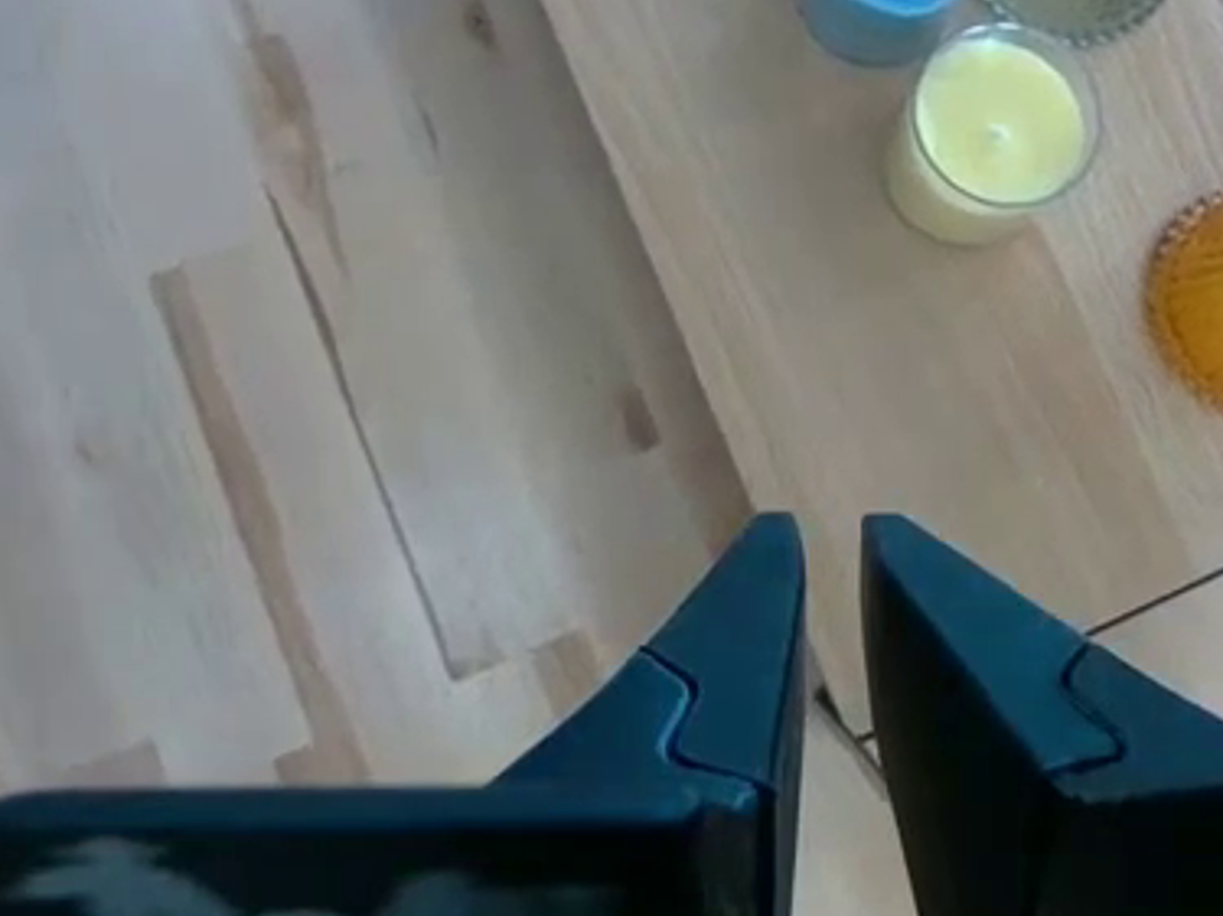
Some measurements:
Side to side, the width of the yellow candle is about 4.8 centimeters.
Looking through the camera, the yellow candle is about 27.9 centimeters away.
